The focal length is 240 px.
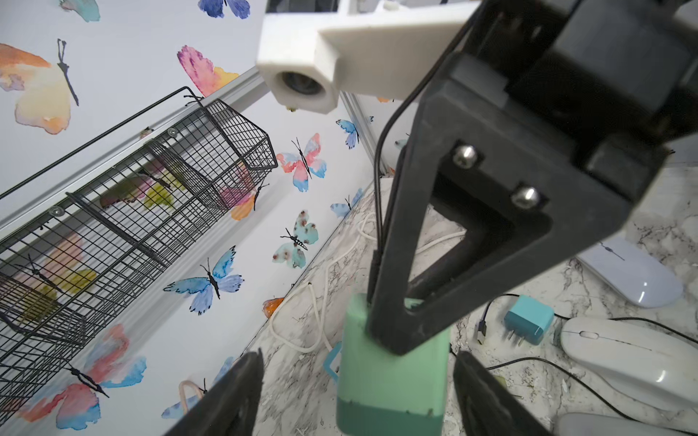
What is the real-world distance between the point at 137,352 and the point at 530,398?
1.992 feet

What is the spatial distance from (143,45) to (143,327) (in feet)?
1.463

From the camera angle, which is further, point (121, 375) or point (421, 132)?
point (121, 375)

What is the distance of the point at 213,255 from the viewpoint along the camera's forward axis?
1.673ft

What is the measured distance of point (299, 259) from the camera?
2.166ft

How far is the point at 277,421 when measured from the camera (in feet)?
1.280

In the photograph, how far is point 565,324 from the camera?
0.305 metres

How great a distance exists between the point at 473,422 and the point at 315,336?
43.6cm

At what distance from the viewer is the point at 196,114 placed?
1.420ft

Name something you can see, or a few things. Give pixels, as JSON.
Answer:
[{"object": "green charger", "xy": [389, 377]}]

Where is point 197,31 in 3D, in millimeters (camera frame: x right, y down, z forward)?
(-281, -324, 444)

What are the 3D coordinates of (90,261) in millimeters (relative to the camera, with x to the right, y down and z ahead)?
(-399, 56, 372)

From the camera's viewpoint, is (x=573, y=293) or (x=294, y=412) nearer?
(x=573, y=293)

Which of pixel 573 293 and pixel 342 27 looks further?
pixel 573 293

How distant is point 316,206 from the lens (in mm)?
686

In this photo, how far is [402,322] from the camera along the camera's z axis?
0.266 feet

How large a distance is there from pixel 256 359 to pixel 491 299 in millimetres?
82

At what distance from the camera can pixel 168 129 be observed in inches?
15.98
